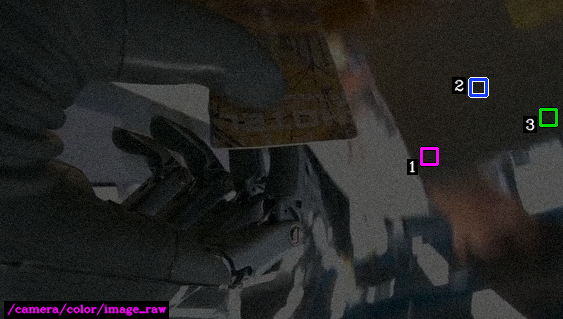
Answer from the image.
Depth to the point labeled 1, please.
12.2 inches.
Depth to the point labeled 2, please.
12.3 inches.
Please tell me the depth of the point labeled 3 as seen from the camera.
11.3 inches.
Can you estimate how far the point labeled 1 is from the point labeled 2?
3.3 inches.
